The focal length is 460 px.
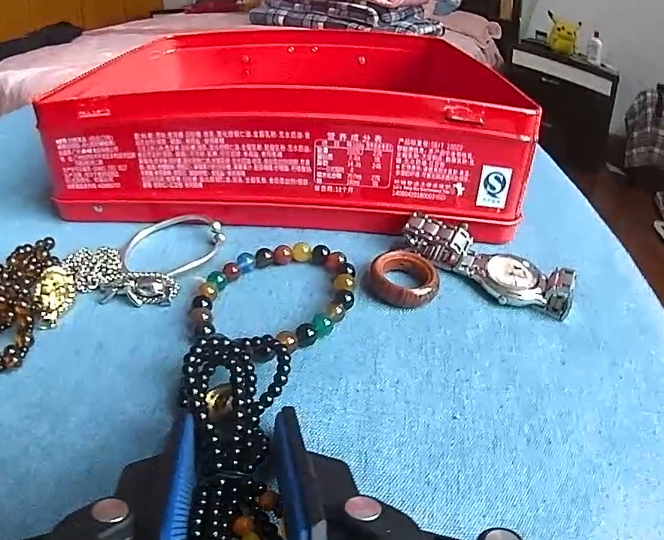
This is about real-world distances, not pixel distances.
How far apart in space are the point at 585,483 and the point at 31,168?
36.8cm

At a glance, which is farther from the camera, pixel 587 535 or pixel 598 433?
pixel 598 433

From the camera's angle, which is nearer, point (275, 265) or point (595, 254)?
point (275, 265)

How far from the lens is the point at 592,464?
0.12 m

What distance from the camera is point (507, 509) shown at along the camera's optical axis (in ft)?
0.36

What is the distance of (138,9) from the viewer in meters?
3.06

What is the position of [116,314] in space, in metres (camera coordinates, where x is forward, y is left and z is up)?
(0.163, 0.082, -0.017)

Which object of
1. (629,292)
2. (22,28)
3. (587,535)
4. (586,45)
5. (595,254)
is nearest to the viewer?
(587,535)

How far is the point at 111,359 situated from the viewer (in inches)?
5.63

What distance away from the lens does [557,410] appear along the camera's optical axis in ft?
0.46

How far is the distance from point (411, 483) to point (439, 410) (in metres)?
0.03

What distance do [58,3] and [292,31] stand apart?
129.69 inches

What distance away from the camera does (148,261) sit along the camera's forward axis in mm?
191

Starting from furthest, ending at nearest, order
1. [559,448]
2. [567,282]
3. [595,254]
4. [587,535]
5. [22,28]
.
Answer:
[22,28] > [595,254] > [567,282] > [559,448] > [587,535]

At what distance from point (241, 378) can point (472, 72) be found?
259 mm

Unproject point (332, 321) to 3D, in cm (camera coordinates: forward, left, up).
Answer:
(16.1, 0.0, -1.8)

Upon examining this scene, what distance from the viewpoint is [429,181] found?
20.2 cm

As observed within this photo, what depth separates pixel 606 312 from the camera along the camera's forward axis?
185 mm

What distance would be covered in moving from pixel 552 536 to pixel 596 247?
175 millimetres

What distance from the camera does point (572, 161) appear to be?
1.79 meters

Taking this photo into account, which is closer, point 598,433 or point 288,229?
point 598,433

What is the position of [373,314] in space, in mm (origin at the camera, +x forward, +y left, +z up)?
(172, -16, -16)

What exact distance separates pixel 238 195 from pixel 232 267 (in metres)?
0.04
